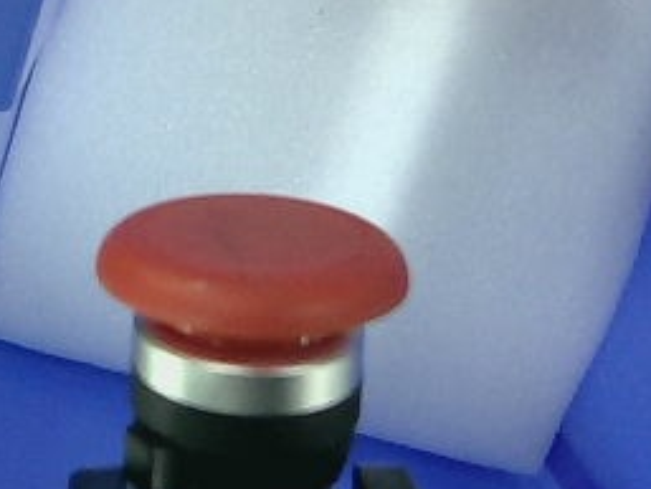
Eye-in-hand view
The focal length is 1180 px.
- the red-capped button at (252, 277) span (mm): 38
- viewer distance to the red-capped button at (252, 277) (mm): 140
